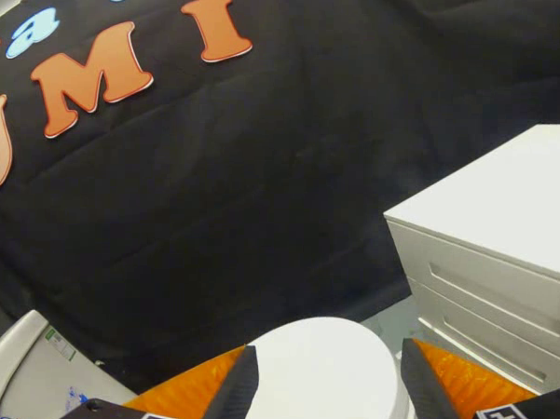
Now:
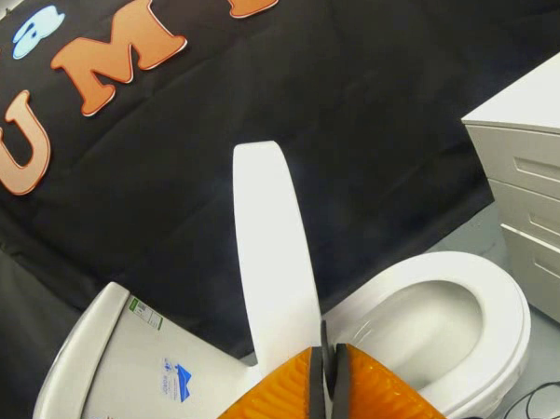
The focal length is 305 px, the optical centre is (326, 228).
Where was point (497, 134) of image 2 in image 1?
[415, 237]
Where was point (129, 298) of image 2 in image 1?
[47, 328]
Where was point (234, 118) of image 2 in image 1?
[180, 171]
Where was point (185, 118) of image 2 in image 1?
[135, 160]
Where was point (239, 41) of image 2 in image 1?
[203, 87]
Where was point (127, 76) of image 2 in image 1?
[91, 106]
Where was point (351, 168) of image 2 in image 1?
[288, 234]
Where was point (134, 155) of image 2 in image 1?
[83, 187]
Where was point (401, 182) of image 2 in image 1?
[338, 252]
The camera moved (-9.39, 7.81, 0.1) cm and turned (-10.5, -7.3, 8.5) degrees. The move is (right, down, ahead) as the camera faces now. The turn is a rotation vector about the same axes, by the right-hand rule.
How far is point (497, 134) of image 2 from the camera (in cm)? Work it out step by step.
Same point in image 1: (415, 237)
Lens distortion: too large to triangulate
Depth by eye ≈ 40.7 cm
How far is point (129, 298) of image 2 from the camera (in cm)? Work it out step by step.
Same point in image 1: (47, 328)
Lens distortion: too large to triangulate
Depth by eye ≈ 44.2 cm
